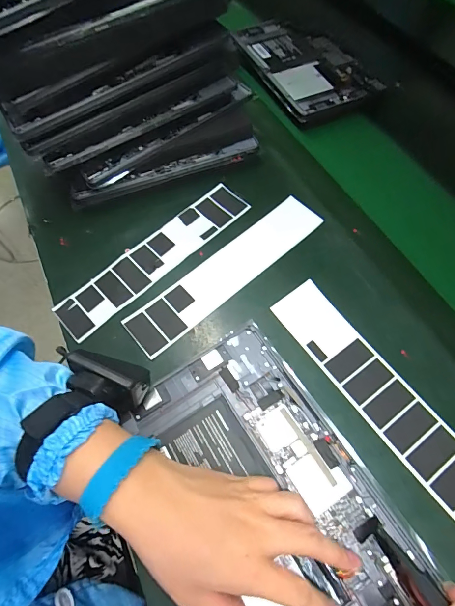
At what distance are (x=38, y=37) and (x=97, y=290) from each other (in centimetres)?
24.1

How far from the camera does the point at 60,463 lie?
0.23 meters

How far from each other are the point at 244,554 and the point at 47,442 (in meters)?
0.15

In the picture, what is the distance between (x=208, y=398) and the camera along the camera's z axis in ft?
1.04

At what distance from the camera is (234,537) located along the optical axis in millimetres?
217

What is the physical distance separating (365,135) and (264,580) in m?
0.56

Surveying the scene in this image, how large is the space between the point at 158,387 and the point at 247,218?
241 millimetres

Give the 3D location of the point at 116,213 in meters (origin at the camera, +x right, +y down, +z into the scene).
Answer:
(-0.146, -0.117, 0.446)

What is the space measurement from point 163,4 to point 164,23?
1.4 centimetres

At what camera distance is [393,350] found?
1.166ft

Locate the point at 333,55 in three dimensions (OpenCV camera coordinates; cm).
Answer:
(17.7, -41.4, 56.7)

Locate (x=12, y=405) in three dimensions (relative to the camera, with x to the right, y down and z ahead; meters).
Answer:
(-0.157, 0.075, 0.247)

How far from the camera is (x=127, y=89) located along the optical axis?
36.6 centimetres

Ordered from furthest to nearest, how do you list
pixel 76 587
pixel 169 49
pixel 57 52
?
pixel 169 49 → pixel 57 52 → pixel 76 587

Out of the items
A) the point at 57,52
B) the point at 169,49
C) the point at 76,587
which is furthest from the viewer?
the point at 169,49

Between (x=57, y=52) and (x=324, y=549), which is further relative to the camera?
(x=57, y=52)

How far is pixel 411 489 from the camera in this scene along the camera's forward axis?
299 millimetres

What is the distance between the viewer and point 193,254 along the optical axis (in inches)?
16.38

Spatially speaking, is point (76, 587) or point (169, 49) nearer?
point (76, 587)

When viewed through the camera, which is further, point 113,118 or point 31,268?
point 31,268

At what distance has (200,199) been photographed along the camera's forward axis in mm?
455

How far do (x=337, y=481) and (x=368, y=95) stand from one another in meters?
0.52

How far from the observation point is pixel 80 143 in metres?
0.39
